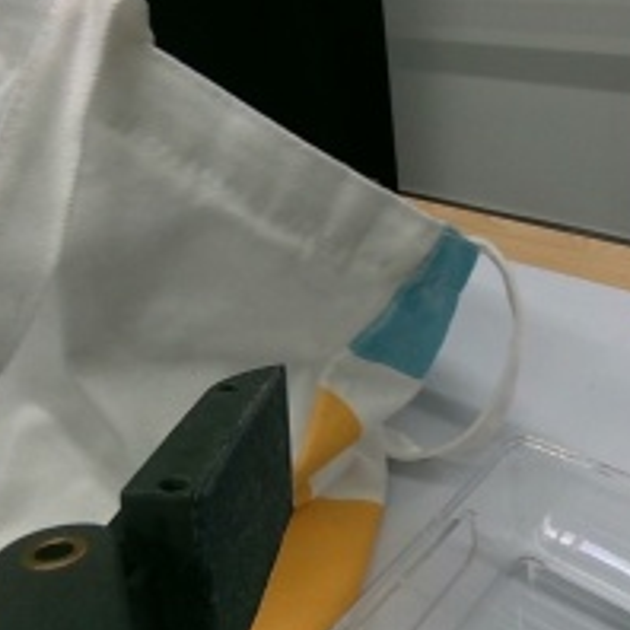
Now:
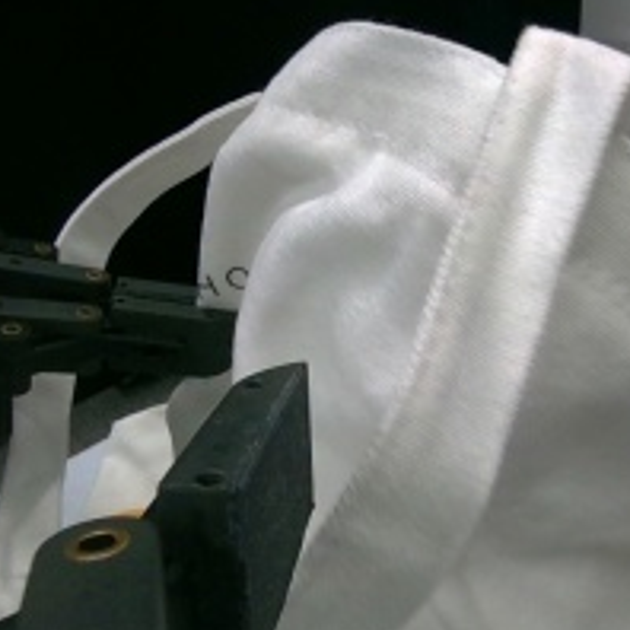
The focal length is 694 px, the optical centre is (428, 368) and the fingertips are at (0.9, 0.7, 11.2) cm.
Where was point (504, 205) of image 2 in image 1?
[51, 88]
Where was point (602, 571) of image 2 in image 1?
[237, 369]
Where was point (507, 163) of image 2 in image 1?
[50, 60]
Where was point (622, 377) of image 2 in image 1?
[177, 209]
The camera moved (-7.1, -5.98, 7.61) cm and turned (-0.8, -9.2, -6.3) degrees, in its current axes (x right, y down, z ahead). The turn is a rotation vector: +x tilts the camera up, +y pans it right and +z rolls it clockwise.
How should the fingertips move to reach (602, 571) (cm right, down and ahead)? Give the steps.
In image 1: (237, 369)
Lens distortion: small
With the camera's turn undone = (237, 369) rotated by (0.8, 9.2, 6.3) degrees = (354, 345)
Disparity in x = 354 - 602 = -248 px
Pixels from centre = 354 - 428 = -74 px
Depth = (focal length × move right - pixels from centre × move ahead) / disparity = (694 × (-7.1) - (-74) × 7.61) / (-248) = (-4927.4 - (-563.14)) / (-248) = -4364.26 / (-248) = 17.6 cm
Right of the camera = (x - centre x) × depth / focal length = (602 - 428) × 17.6 / 694 = 4.4 cm
Down from the camera = (y - centre y) × depth / focal length = (571 - 368) × 17.6 / 694 = 5.1 cm
Offset = (right, down, depth) - fingertips = (4.4, 5.1, 17.6) - (0.9, 0.7, 11.2) = (3.5, 4.4, 6.4) cm
Is that point where the fingertips would close? no
